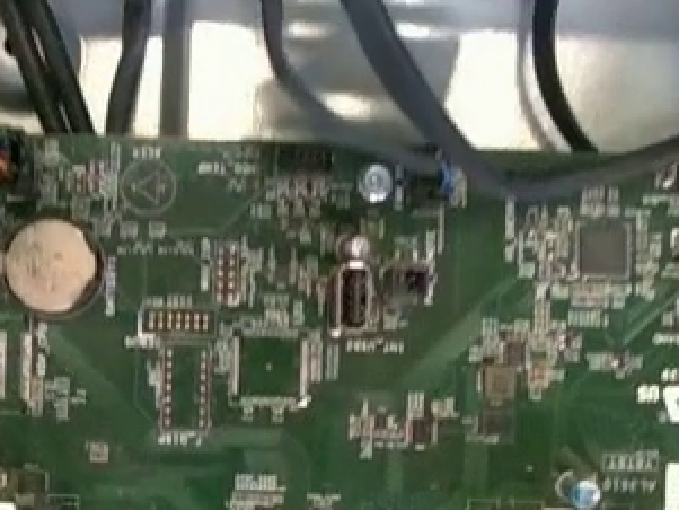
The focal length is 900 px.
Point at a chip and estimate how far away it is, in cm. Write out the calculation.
Location: (603, 242)
Endpoints: (603, 220), (603, 276)
Apparent size = 276 - 220 = 56 px
Physical size: about 1.3 cm
Depth = focal length * physical size / apparent size = 900 * 1.3 / 56 = 20.9 cm
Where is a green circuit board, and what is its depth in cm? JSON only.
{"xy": [267, 368], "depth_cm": 20.0}
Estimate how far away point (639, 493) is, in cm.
19.9
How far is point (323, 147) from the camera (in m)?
0.199
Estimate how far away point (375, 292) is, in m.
0.200
